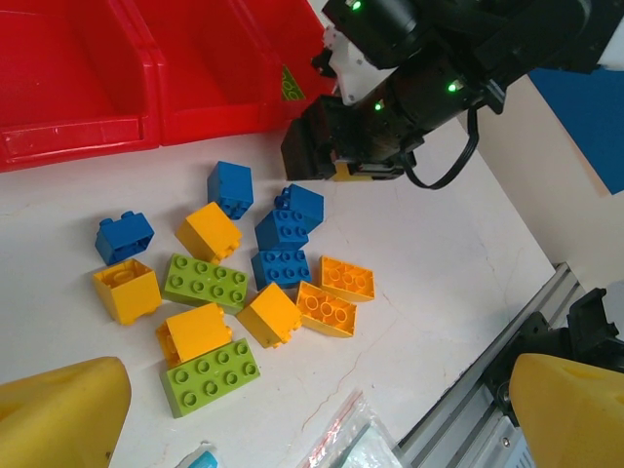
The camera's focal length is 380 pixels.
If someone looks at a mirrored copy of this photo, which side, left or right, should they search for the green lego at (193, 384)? right
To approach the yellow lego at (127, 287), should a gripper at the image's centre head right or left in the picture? left
